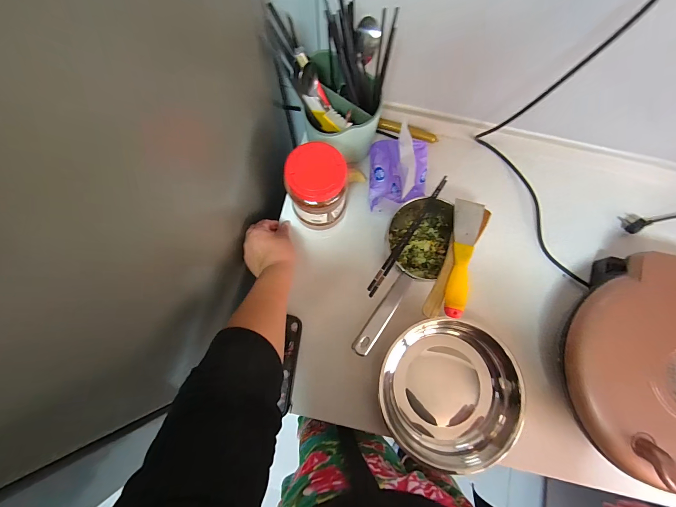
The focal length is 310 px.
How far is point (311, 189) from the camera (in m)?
0.480
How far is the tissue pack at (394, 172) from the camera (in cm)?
56.7
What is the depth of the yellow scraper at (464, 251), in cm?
49.5
